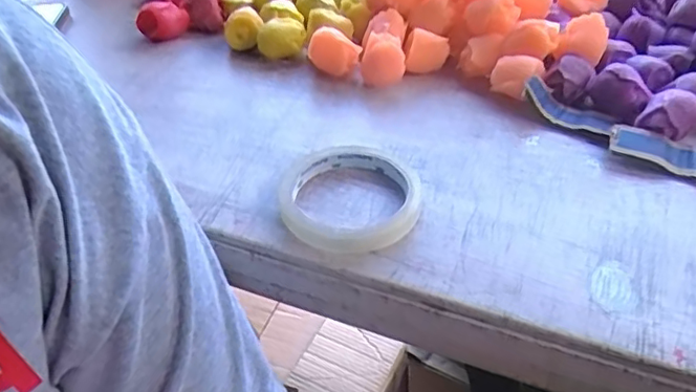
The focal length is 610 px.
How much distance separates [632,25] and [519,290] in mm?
330

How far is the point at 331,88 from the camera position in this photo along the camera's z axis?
1.689 ft

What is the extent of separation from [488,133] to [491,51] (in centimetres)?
8.1

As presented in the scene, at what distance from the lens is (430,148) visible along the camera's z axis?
441mm

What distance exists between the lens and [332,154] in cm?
42.2

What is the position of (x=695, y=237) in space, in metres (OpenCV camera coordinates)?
(0.214, 0.026, 0.376)

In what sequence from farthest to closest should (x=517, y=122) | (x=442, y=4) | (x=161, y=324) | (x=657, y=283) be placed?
(x=442, y=4), (x=517, y=122), (x=657, y=283), (x=161, y=324)

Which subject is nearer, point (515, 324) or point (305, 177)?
point (515, 324)

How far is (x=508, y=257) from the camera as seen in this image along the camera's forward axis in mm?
364

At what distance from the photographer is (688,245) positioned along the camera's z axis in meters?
0.371

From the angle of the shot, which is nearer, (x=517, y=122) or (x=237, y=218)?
(x=237, y=218)

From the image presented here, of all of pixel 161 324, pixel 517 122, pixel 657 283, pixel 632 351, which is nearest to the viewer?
pixel 161 324

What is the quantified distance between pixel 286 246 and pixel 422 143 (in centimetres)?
13.6

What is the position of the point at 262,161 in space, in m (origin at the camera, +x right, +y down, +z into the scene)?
(-0.061, -0.024, 0.435)

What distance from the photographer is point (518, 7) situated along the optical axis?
1.671 ft

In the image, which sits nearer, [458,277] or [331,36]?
[458,277]

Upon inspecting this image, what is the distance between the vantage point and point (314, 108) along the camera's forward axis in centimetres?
49.0

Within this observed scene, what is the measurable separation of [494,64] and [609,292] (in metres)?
0.222

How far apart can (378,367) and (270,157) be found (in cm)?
55.4

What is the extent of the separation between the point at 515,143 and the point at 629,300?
15.1 centimetres

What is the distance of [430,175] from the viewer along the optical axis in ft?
1.377

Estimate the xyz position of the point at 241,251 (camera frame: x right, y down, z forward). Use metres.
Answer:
(-0.067, 0.035, 0.383)

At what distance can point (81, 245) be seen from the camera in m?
0.215
